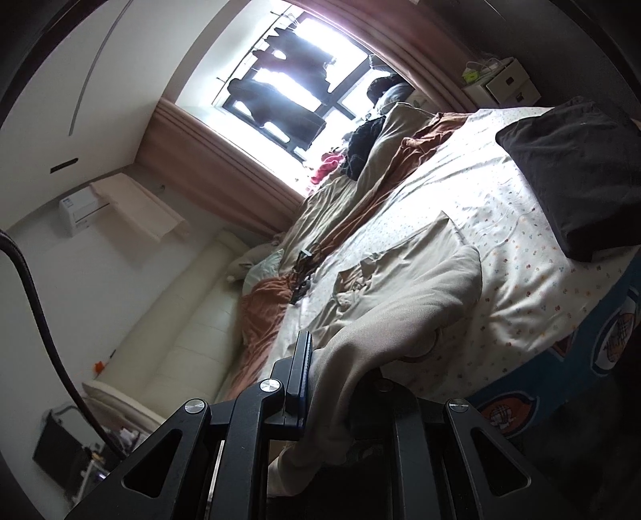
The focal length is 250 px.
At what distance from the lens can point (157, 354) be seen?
1049 mm

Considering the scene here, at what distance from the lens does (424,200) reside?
2.223 ft

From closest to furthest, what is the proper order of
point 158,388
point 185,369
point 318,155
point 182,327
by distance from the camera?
point 158,388 < point 185,369 < point 182,327 < point 318,155

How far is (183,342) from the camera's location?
3.926 feet

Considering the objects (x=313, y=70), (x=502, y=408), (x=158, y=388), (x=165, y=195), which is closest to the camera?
(x=502, y=408)

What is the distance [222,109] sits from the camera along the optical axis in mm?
2215

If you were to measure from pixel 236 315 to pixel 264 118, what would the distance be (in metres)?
1.644

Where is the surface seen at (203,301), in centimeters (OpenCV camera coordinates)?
(-79.4, 17.4, 150.0)

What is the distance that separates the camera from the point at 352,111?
218.9 centimetres

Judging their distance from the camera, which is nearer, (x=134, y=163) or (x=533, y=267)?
(x=533, y=267)

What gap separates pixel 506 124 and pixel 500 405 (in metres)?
0.722

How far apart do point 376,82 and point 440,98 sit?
24.77 inches

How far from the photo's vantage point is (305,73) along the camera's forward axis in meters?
1.581

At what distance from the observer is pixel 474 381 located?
24.1cm

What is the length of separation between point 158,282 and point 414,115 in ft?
6.363

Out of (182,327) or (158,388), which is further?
(182,327)

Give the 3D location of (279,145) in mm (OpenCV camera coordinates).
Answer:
(-501, -1455, 2487)

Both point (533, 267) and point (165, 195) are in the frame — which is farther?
point (165, 195)

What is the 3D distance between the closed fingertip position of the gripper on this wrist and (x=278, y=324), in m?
1.072

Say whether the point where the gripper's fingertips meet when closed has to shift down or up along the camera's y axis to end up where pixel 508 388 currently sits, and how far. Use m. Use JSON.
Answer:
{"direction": "down", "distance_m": 0.089}

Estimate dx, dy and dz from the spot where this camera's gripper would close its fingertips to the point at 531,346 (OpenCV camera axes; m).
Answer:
(0.234, 0.045, 0.068)

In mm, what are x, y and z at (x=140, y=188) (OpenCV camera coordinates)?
(-1518, -718, 1536)

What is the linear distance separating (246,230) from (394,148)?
143.6 centimetres

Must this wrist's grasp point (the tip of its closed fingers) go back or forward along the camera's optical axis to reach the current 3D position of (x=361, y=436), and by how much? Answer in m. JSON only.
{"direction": "back", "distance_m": 0.065}

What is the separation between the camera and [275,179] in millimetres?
1767

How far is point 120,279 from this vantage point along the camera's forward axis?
48.35 inches

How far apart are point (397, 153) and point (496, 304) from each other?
96.4 centimetres
